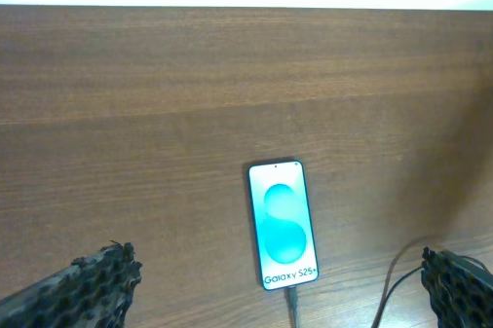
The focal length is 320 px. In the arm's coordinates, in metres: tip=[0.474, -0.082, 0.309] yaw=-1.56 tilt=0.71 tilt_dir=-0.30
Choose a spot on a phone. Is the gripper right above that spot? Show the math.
Phone: pixel (279, 196)
Where the gripper would land: (219, 232)
Offset right in the picture: about 0.074 m
Offset up in the picture: about 0.047 m
Picture right, in the arm's axes = (cos(yaw), sin(yaw)) = (cos(-1.56), sin(-1.56)) = (0.011, -1.000)
Picture up, in the arm's axes = (-sin(yaw), cos(yaw)) = (1.000, 0.011)
Move = offset right * picture right + offset up * picture up = 0.074 * (0.011, -1.000) + 0.047 * (1.000, 0.011) = (0.048, -0.073) m
New position = tip + move = (0.474, -0.082) + (0.048, -0.073) = (0.522, -0.155) m
Length of the move = sqrt(0.048^2 + (-0.073)^2) = 0.087 m
Lined up (within 0.02 m)? 0.087 >= 0.02, so no
